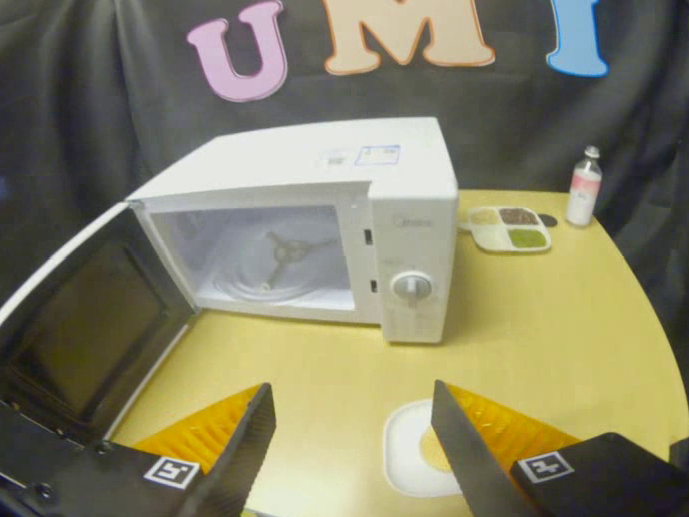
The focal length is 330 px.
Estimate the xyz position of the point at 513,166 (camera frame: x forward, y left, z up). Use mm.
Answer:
(645, -399, 247)

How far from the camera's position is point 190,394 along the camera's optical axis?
0.402 meters

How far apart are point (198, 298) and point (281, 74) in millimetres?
588

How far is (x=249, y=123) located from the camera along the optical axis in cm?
73.8

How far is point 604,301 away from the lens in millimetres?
386

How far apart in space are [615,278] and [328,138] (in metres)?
0.561

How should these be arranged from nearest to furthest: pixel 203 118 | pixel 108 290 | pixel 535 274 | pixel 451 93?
pixel 108 290
pixel 535 274
pixel 451 93
pixel 203 118

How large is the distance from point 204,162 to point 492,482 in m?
0.523

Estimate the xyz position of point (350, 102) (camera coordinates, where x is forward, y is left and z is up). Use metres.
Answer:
(0.638, -0.011, 0.401)

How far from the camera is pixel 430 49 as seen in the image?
0.498m

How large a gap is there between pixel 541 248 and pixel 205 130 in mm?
902

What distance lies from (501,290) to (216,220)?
544 mm

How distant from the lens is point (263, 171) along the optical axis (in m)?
0.353

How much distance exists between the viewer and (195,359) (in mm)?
459

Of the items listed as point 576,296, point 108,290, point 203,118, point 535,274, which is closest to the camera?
point 108,290

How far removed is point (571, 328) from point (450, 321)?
193mm

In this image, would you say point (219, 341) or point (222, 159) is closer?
point (222, 159)

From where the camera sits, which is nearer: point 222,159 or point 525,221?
point 222,159

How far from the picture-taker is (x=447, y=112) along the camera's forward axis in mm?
599

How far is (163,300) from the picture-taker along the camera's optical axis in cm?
45.0

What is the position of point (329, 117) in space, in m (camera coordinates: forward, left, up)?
(0.677, 0.036, 0.376)

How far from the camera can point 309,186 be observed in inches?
12.13
